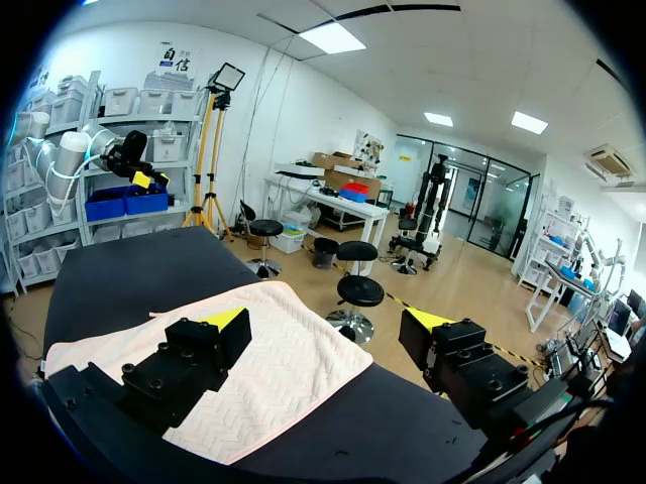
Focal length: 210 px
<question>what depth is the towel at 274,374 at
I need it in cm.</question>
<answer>~30.3 centimetres.</answer>
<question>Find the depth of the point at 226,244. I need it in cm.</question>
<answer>~221.5 centimetres.</answer>
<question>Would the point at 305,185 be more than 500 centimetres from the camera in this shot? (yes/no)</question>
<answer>No.</answer>
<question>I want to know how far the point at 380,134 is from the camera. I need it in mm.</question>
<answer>~4298 millimetres.</answer>
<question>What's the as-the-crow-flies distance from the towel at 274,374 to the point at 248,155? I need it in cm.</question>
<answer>~258.4 centimetres.</answer>
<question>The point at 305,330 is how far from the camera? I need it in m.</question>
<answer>~0.417 metres.</answer>
